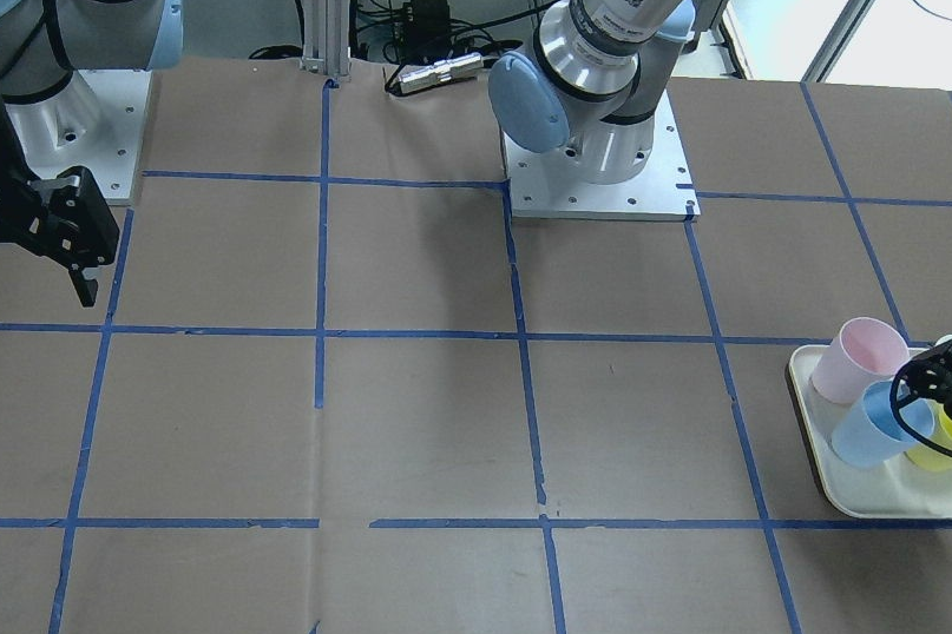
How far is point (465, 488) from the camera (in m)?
0.877
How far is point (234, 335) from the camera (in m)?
0.962
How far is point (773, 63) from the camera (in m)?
2.435
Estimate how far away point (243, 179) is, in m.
1.089
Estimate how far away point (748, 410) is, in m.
0.943
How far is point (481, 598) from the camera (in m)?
0.823
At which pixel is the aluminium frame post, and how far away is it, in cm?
(327, 13), 110.9 cm
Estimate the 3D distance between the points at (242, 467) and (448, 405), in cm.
24.2
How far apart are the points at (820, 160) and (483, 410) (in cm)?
65.0
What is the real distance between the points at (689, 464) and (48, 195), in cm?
70.7
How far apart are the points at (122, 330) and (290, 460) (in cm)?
26.1
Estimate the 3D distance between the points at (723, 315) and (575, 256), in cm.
19.4
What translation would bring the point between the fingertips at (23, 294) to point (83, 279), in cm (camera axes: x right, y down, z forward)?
4.9, -0.7, -2.2
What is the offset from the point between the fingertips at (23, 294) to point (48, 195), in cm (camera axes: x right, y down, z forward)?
5.0, -4.9, -7.9
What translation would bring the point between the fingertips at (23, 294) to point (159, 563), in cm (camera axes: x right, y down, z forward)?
2.4, 23.8, 25.9
